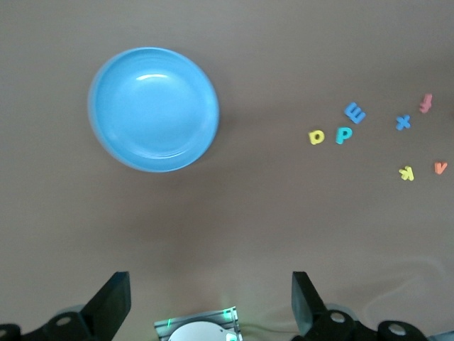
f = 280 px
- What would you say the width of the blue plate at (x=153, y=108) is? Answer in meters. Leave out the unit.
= 0.200
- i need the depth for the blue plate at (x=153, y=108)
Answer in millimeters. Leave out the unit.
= 449
